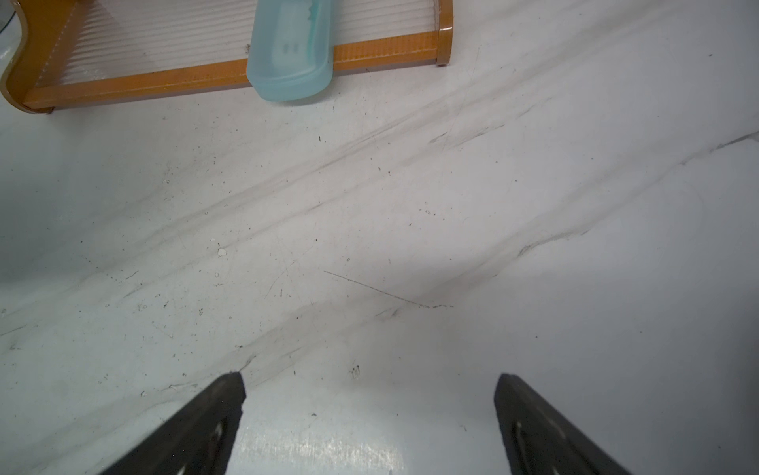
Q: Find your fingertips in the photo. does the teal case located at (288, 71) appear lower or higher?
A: higher
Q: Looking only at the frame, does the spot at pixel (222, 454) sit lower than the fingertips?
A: yes
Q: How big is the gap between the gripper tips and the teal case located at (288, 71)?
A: 237 mm
